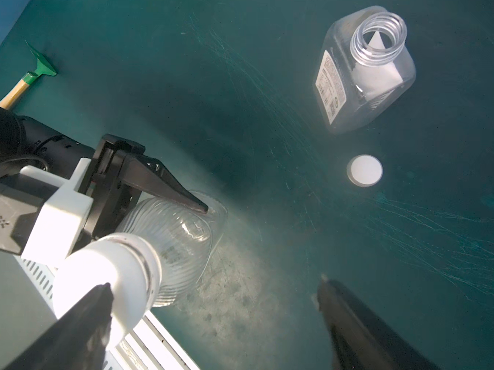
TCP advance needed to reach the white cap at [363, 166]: 9.2 in
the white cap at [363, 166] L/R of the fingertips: right
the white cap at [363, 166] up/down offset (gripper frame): down 2.7 in
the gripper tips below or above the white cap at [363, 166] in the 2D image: below
